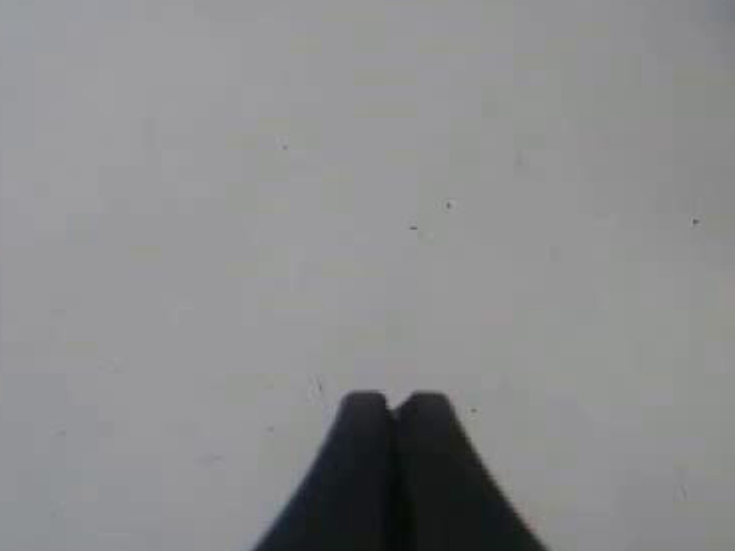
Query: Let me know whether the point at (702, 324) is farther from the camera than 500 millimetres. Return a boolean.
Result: False
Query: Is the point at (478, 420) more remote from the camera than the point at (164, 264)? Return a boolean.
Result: False
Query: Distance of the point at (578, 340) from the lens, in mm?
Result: 286
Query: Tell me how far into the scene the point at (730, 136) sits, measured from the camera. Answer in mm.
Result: 342
